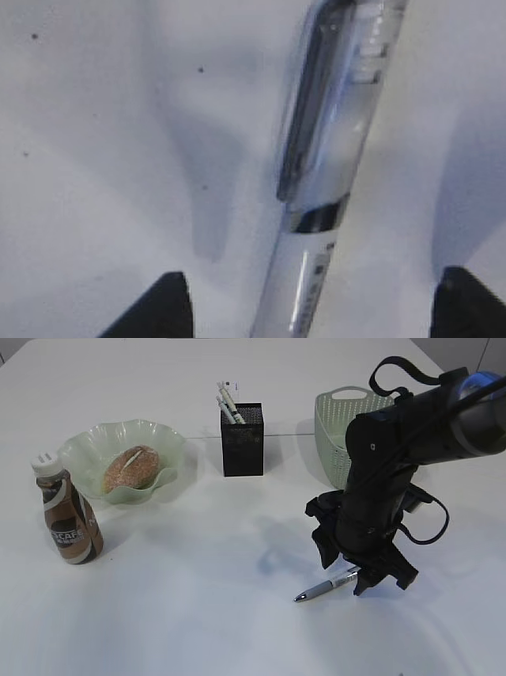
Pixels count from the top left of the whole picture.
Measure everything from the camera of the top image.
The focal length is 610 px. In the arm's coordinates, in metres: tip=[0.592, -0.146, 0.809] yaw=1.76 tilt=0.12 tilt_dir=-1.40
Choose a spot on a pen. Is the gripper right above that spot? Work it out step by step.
Pen: at (329, 185)
Spot straight below the gripper: (308, 275)
Offset right in the picture ≈ 0.004 m
Offset up in the picture ≈ 0.020 m
Picture right, in the arm's axes = (cos(yaw), sin(yaw)) = (cos(1.76), sin(1.76)) = (-0.188, 0.982)
Picture up, in the arm's axes = (-sin(yaw), cos(yaw)) = (-0.982, -0.188)
Move = offset right × picture right + offset up × picture up = 0.004 × (-0.188, 0.982) + 0.020 × (-0.982, -0.188) = (-0.020, 0.000) m
Goal = tip + move = (0.592, -0.146) + (-0.020, 0.000) = (0.572, -0.146) m
Distance to move = √((-0.020)² + 0.000²) = 0.02000 m
Lined up (within 0.02 m)? 0.02000 ≥ 0.02, so no
